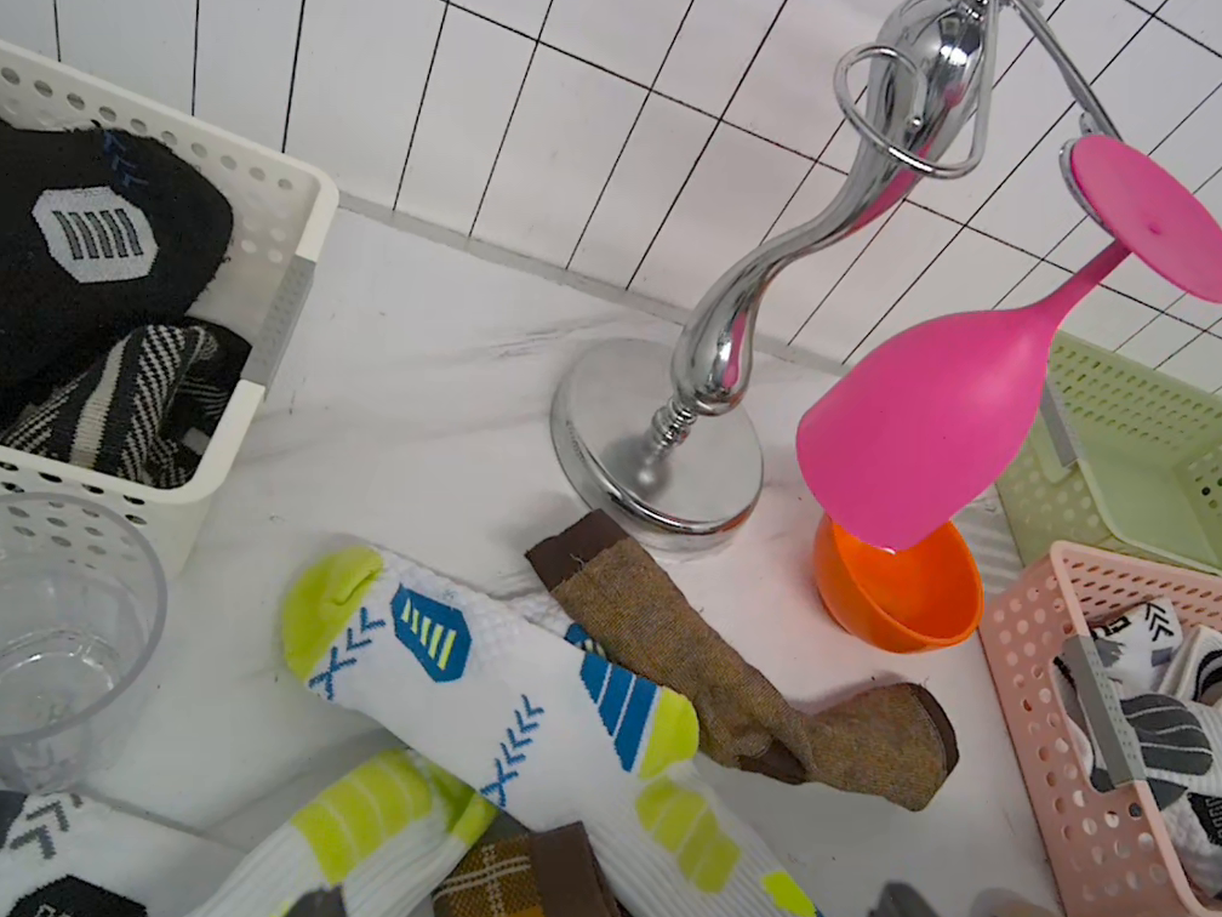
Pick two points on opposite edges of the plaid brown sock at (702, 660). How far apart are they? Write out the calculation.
Actual size: about 25.3 cm
Edge pixels: (532, 567), (937, 788)
Apparent size = sqrt((937 - 532)^2 + (788 - 567)^2) = 461 px
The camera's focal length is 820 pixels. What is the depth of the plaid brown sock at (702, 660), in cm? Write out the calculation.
Depth = focal length * actual size / apparent size = 820 * 25.3 / 461 = 45.0 cm
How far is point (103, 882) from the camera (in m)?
0.292
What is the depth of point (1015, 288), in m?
0.668
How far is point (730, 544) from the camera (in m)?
0.525
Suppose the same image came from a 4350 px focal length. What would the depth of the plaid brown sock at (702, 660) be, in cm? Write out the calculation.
Depth = focal length * actual size / apparent size = 4350 * 25.3 / 461 = 238.7 cm
